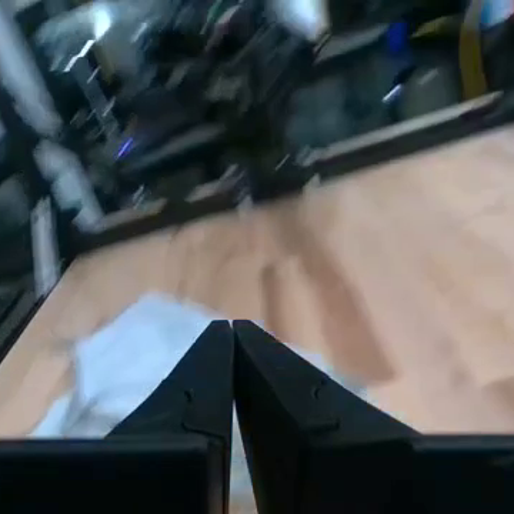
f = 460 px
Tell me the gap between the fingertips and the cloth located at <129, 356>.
From the fingertips, the distance to the cloth located at <129, 356> comes to 35.4 centimeters.

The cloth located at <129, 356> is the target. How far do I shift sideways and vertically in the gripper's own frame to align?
To center the cloth located at <129, 356> on the tool axis, the gripper moves 7.4 centimeters to the left and 18.9 centimeters down.

